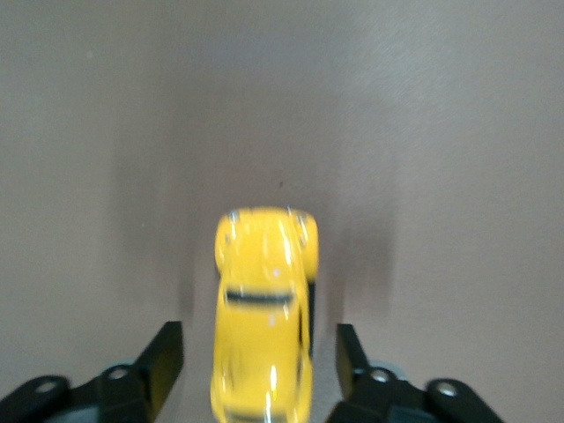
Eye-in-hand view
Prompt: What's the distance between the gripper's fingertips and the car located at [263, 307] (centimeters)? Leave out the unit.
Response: 4.0

